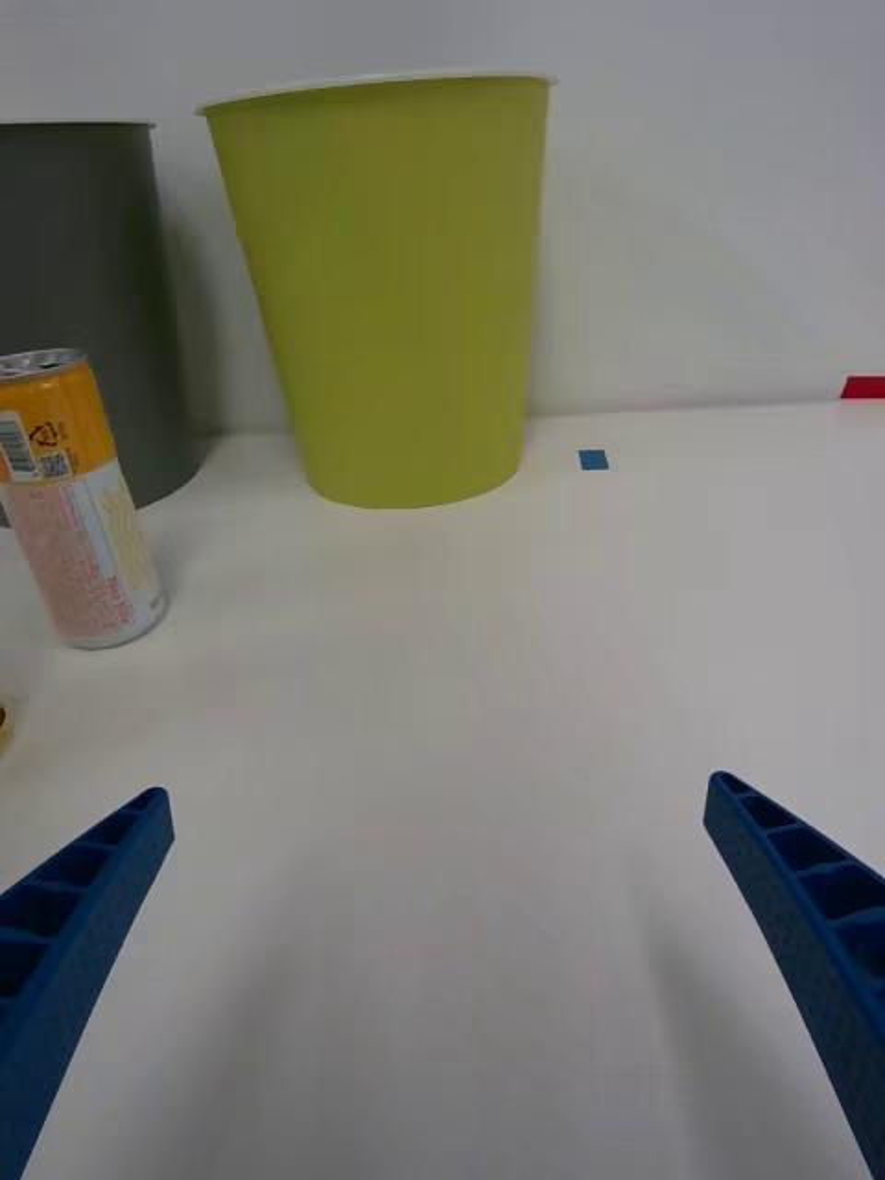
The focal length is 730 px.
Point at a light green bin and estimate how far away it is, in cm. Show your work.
Position in the image: (395, 286)
Edge pixels: (374, 78), (374, 507)
Size in pixels = 507 − 78 = 429 px
Actual size ≈ 23.1 cm
Depth = focal length × actual size ÷ size in pixels = 730 × 23.1 ÷ 429 = 39.3 cm
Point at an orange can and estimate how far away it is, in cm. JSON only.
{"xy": [78, 500], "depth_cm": 31.5}
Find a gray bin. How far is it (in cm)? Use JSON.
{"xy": [83, 297], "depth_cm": 42.4}
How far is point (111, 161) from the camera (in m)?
0.409
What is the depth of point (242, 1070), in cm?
18.5
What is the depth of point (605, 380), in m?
0.600
